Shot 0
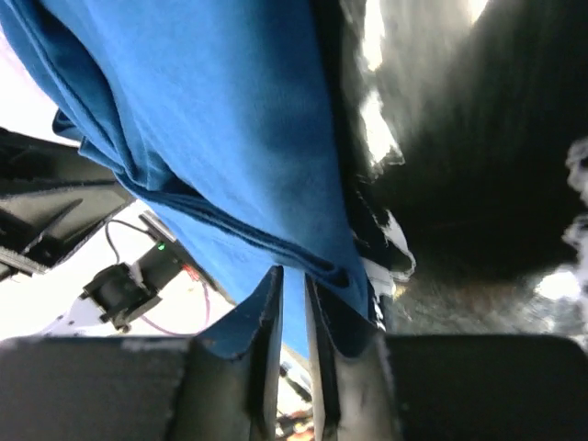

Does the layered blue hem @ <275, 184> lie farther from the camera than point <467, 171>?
yes

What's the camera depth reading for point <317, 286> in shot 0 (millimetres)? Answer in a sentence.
I'd say 116 millimetres.

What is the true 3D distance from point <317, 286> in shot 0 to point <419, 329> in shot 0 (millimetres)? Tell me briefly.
About 41 millimetres, straight-line.

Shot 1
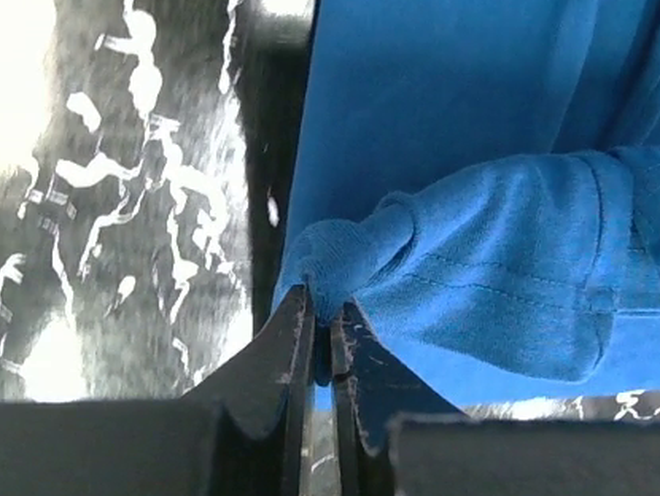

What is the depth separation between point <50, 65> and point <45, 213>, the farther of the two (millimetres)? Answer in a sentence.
It's 28 millimetres deeper.

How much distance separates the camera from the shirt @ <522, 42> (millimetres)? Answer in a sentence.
I'd say 186 millimetres.

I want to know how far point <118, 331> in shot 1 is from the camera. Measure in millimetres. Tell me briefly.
Estimated at 236 millimetres.

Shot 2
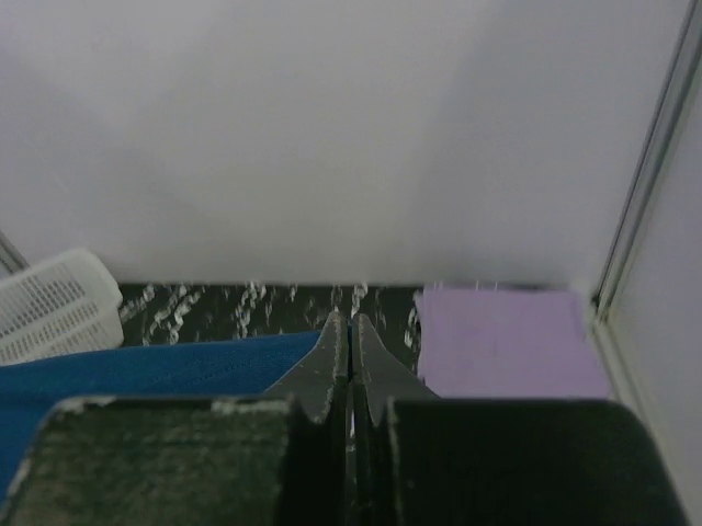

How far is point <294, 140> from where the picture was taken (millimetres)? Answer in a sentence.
It's about 660 millimetres away.

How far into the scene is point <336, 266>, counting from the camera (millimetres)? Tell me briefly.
Approximately 825 millimetres.

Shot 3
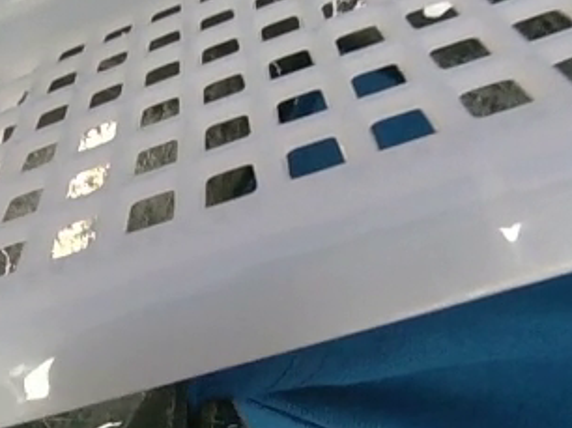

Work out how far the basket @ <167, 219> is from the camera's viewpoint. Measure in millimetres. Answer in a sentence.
The depth is 84 millimetres.

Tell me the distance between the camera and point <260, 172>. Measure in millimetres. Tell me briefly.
86 millimetres or so.

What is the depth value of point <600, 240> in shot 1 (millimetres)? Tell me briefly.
Looks like 171 millimetres.

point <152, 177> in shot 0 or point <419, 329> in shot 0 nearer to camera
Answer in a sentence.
I'd say point <419, 329> in shot 0.

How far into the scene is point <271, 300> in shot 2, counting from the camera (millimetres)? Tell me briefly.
839 millimetres or so.

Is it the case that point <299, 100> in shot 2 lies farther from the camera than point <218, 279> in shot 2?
no

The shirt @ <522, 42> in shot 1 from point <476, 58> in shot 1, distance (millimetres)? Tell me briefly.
Roughly 15 millimetres.

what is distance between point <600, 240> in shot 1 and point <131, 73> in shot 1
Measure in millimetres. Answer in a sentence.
It's about 142 millimetres.

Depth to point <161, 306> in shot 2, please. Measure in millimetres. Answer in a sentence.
I'd say 864 millimetres.

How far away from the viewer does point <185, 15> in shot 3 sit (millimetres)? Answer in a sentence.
The depth is 145 millimetres.

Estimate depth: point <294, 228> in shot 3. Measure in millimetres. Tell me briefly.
About 76 millimetres.

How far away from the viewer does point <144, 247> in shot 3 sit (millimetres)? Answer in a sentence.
The camera is 80 millimetres from point <144, 247> in shot 3.

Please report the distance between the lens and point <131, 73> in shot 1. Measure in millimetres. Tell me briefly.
179 millimetres.

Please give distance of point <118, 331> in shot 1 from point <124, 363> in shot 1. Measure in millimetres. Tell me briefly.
~17 millimetres

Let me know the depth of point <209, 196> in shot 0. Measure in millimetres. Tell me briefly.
145 millimetres or so.

